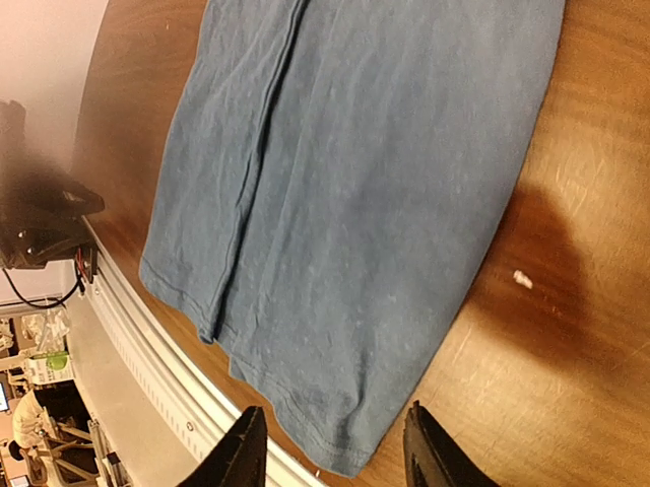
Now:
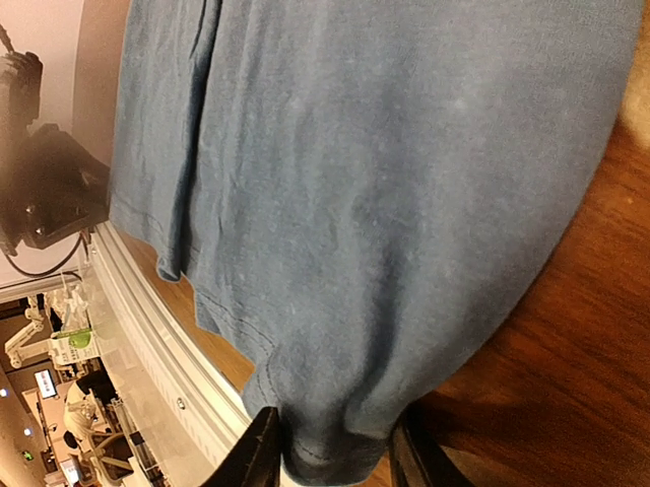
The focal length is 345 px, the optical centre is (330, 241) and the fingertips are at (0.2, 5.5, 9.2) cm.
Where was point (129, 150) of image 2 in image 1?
[166, 239]
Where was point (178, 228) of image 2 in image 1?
[218, 312]
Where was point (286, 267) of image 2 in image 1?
[300, 350]
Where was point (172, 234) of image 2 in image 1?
[213, 315]
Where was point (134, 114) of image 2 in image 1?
[173, 212]
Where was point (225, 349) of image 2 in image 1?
[241, 387]
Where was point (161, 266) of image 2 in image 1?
[202, 334]
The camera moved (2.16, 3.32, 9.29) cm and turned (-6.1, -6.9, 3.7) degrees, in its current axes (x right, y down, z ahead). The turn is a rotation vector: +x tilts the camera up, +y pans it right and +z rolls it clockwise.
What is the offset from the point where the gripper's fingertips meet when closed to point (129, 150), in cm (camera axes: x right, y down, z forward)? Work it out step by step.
Match in image 1: (166, 239)
Lens distortion: too large to triangulate
Depth by eye ≈ 18.8 cm
Right of the camera ≈ -12.7 cm
Down from the camera ≈ -5.8 cm
From the fingertips = (right, down, depth) − fingertips = (-12.7, -5.8, 18.8) − (0.2, 5.5, 9.2) = (-12.9, -11.3, 9.6) cm
Between the fingers? no
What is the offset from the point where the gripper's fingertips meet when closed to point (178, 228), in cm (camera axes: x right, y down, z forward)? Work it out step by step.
Match in image 1: (218, 312)
Lens distortion: small
Without the rotation = (218, 312) rotated by (6.1, 6.9, -3.7) degrees = (267, 278)
Shift in x = 267 − 178 = 89 px
Pixels from centre = 267 − 330 = -63 px
Depth = (focal length × move right − pixels from centre × move ahead) ÷ shift = (345 × 2.16 − (-63) × 9.29) ÷ 89 = (745.2 − (-585.27)) ÷ 89 = 1330.47 ÷ 89 = 14.9 cm
Right of the camera ≈ -7.0 cm
Down from the camera ≈ -0.6 cm
From the fingertips = (right, down, depth) − fingertips = (-7.0, -0.6, 14.9) − (0.2, 5.5, 9.2) = (-7.2, -6.1, 5.7) cm
Between the fingers? no
